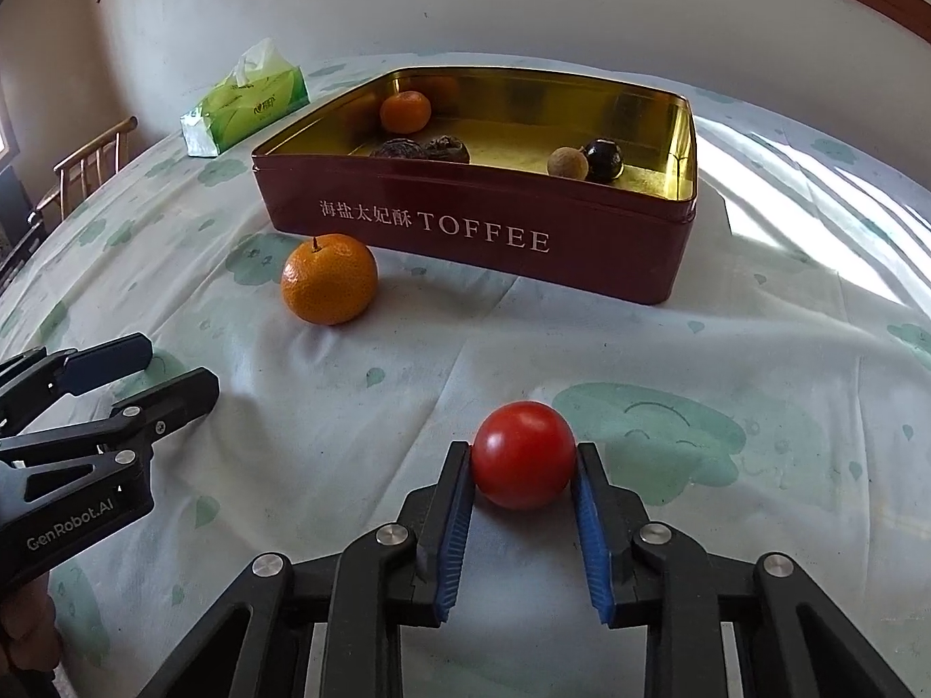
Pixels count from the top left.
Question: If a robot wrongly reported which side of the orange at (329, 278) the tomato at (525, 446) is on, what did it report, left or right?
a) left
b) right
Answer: a

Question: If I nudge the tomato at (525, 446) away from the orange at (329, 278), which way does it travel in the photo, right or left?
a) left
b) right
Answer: b

